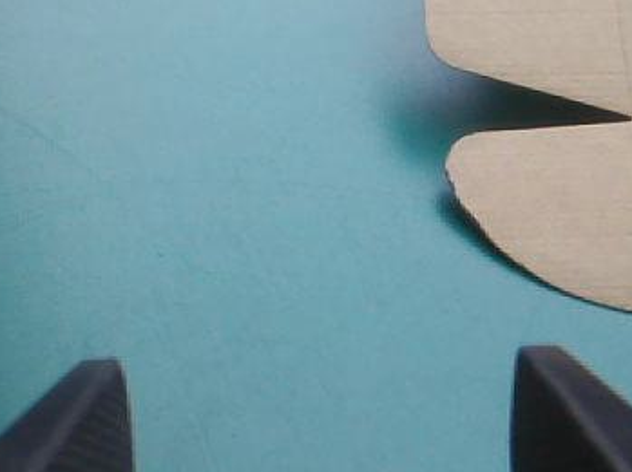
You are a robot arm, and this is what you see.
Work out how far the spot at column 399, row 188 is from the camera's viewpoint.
Approximately 42.6 cm.

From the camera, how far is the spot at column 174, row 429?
Approximately 33.9 cm.

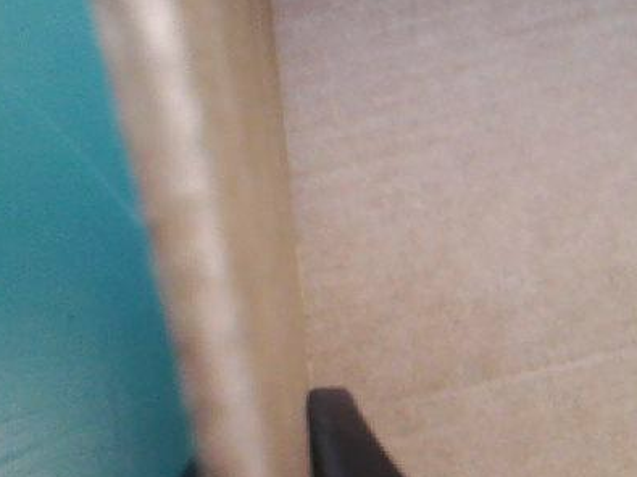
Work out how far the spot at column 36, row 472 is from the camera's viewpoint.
Approximately 23.6 cm.

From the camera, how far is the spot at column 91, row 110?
Approximately 23.7 cm.

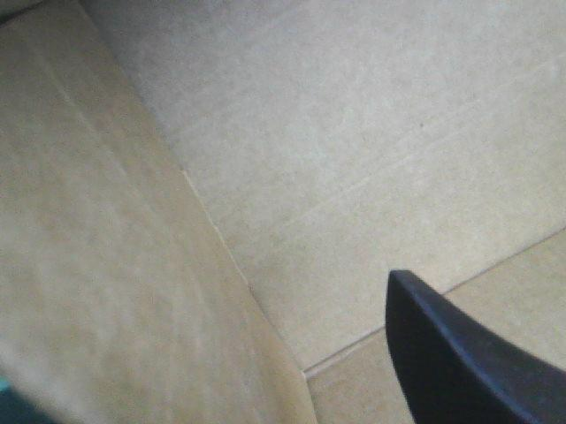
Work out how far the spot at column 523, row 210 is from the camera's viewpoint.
Approximately 21.1 cm.

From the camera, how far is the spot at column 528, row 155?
Approximately 21.1 cm.

